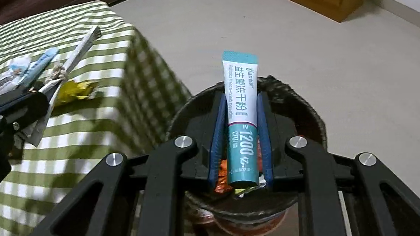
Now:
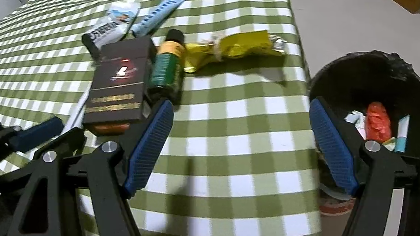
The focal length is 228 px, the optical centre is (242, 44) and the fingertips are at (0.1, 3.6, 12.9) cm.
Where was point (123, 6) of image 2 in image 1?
[20, 61]
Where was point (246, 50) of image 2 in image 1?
[66, 96]
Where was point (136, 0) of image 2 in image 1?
[29, 55]
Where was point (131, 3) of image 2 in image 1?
[25, 58]
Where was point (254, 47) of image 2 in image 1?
[69, 93]
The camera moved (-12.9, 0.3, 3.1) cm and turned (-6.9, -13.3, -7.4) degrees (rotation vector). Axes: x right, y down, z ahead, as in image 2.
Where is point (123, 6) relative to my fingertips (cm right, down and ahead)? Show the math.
Match in image 1: (20, 61)
Lens distortion: too large to triangulate
Depth by eye ≈ 26.0 cm
Right of the camera ≈ -15.2 cm
Down from the camera ≈ -4.9 cm
Offset = (right, down, depth) − fingertips = (-15.2, -4.9, 26.0) − (0.1, 3.6, 12.9) = (-15.3, -8.5, 13.1) cm
Between the fingers? no
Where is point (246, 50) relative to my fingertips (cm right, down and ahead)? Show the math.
Match in image 1: (66, 96)
Lens distortion: too large to triangulate
Depth by eye ≈ 17.1 cm
Right of the camera = (x − centre x) × depth / focal length = (246 − 242) × 17.1 / 228 = 0.3 cm
Down from the camera = (y − centre y) × depth / focal length = (50 − 44) × 17.1 / 228 = 0.5 cm
Offset = (right, down, depth) − fingertips = (0.3, 0.5, 17.1) − (0.1, 3.6, 12.9) = (0.2, -3.1, 4.2) cm
Between the fingers? no
